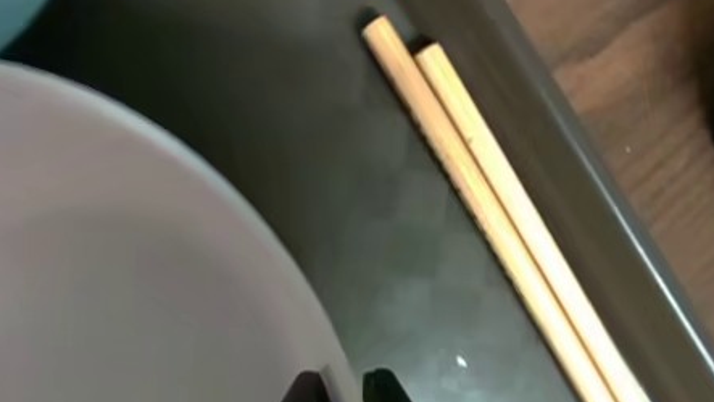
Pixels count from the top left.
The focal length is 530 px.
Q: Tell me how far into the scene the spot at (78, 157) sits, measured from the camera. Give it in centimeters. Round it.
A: 10 cm
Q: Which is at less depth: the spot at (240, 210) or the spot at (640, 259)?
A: The spot at (240, 210)
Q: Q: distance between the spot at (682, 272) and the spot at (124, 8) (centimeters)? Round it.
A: 15 cm
